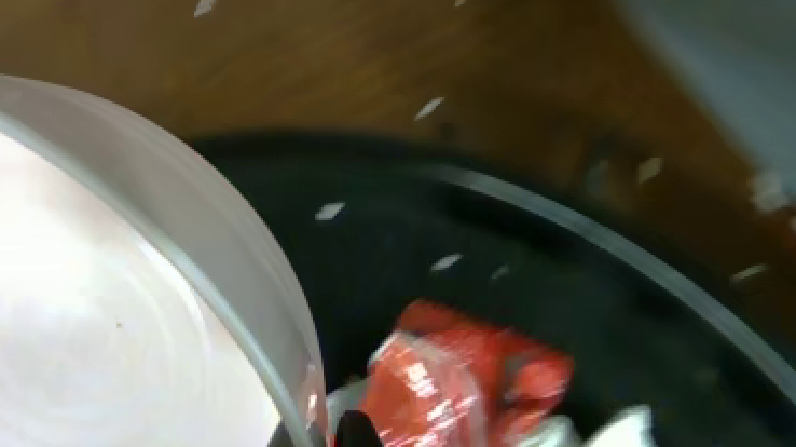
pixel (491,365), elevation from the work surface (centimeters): 3.2
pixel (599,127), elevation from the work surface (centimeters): 0.0
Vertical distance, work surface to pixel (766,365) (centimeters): 1.9
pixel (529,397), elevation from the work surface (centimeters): 3.0
